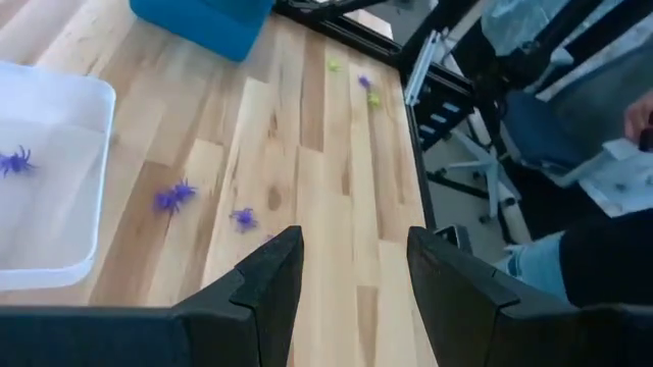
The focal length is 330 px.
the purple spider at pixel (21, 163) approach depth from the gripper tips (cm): 19.5
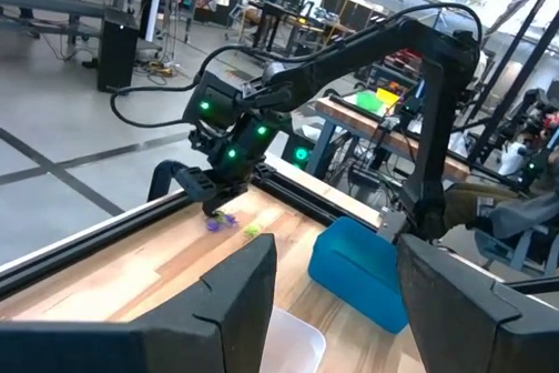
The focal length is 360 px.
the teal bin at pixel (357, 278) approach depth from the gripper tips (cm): 35.4
